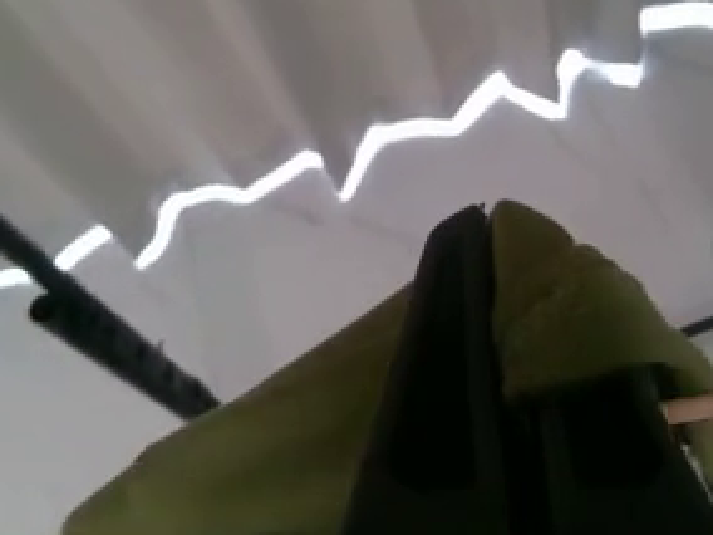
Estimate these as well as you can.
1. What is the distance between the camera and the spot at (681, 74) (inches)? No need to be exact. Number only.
58
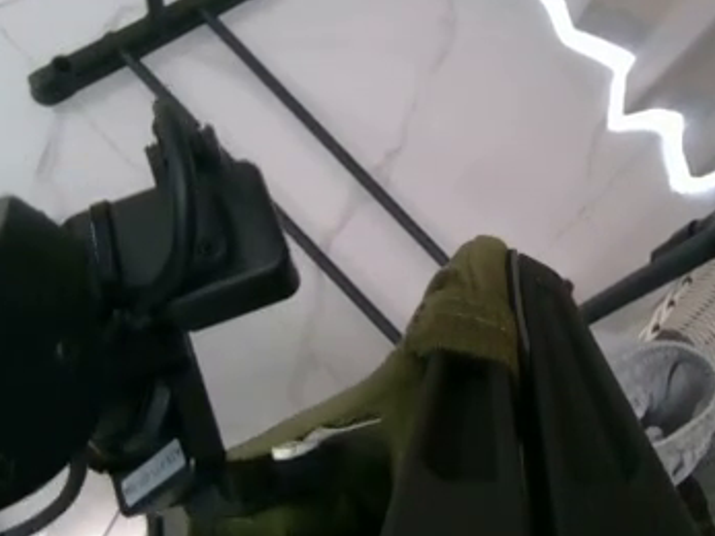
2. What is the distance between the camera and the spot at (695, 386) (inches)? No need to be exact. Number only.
18
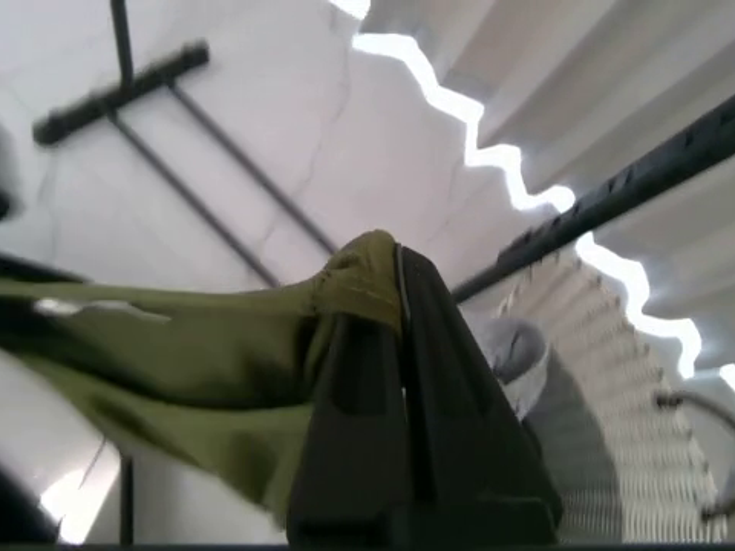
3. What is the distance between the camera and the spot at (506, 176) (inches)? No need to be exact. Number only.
51
